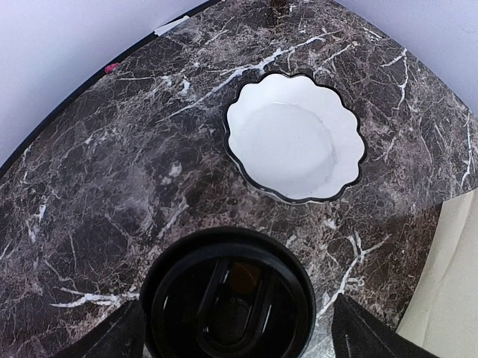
Question: Estimate the left/right move needed to align the gripper with the white scalloped dish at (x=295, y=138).
Answer: right: 6.2 centimeters

Question: In the wrist camera, up or down from the end effector centerline, how far is the white scalloped dish?
Answer: up: 2.1 centimeters

Question: Along the approach direction, how far is the white scalloped dish past the fingertips?
Answer: 19.3 centimeters

